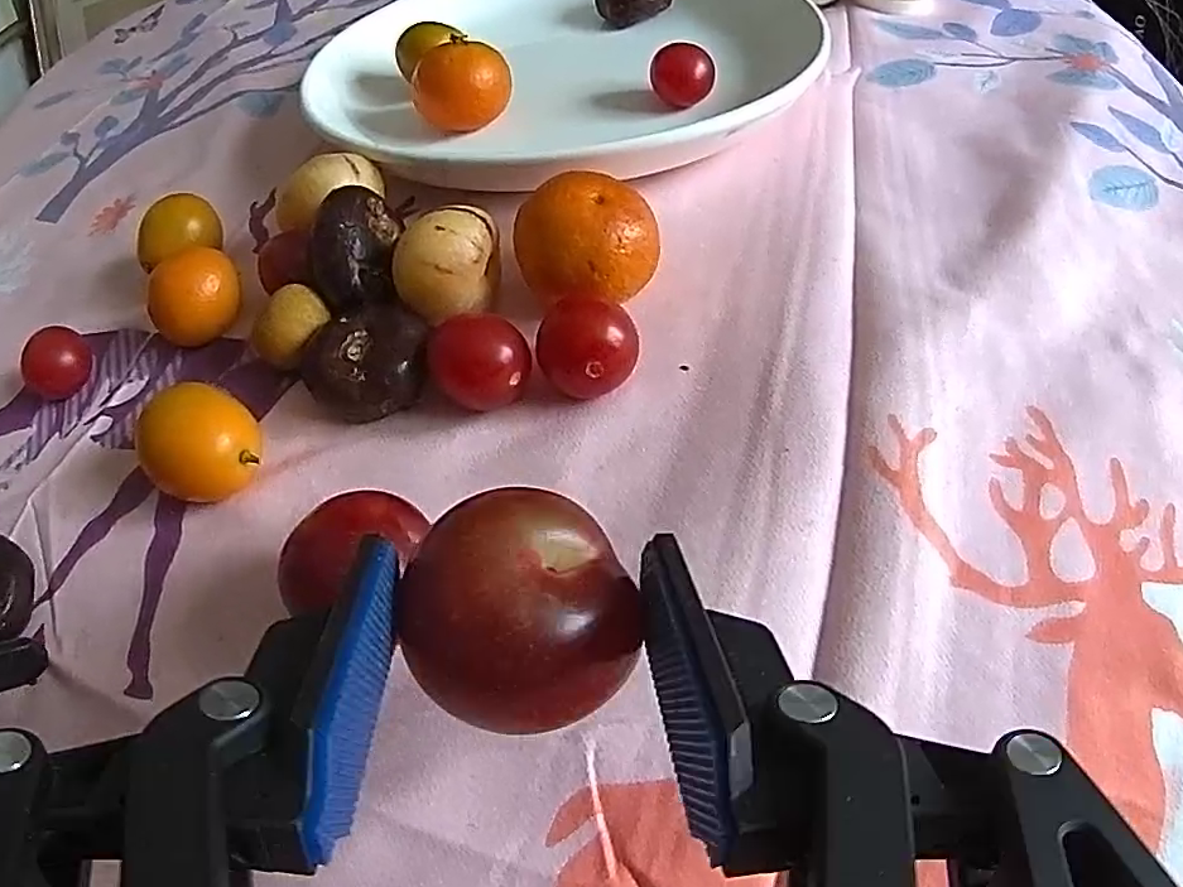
need width of the cherry tomato at <590, 345>
(in cm)
Answer:
2.9 centimeters.
Hey, which is nearer the camera, the cherry tomato at <590, 345> or the yellow fruit at <183, 220>?
Answer:
The cherry tomato.
How far does the white plate at <582, 105> sit from the yellow fruit at <183, 220>? (in cm)
Answer:
18.6 centimeters.
